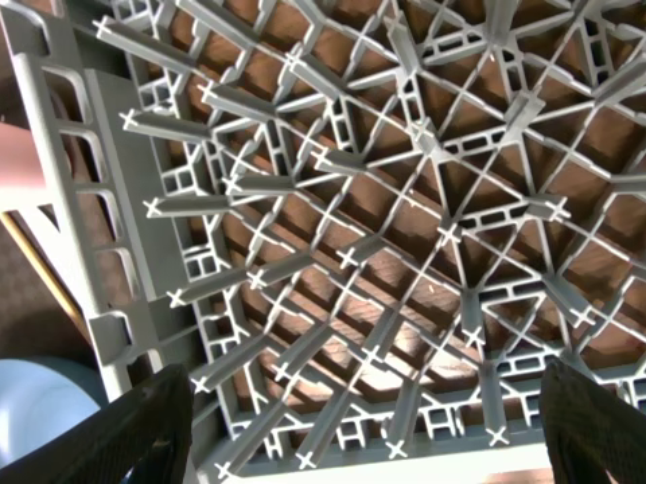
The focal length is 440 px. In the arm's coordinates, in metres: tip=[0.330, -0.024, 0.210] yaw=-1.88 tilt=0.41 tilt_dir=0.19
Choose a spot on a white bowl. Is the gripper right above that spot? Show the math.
White bowl: at (16, 401)
Spot straight below the gripper: (433, 269)
Offset right in the image ≈ -0.365 m
Offset up in the image ≈ -0.131 m
Image right, in the arm's axes = (cos(yaw), sin(yaw)) = (cos(-1.88), sin(-1.88)) = (-0.304, -0.953)
Image up, in the arm's axes = (-sin(yaw), cos(yaw)) = (0.953, -0.304)
Move = offset right · image right + offset up · image up = -0.365 · (-0.304, -0.953) + (-0.131) · (0.953, -0.304) = (-0.014, 0.388) m
Goal = tip + move = (0.330, -0.024) + (-0.014, 0.388) = (0.316, 0.364) m
Distance to move = √((-0.014)² + 0.388²) = 0.388 m
Lined up (within 0.02 m)? 0.388 ≥ 0.02, so no
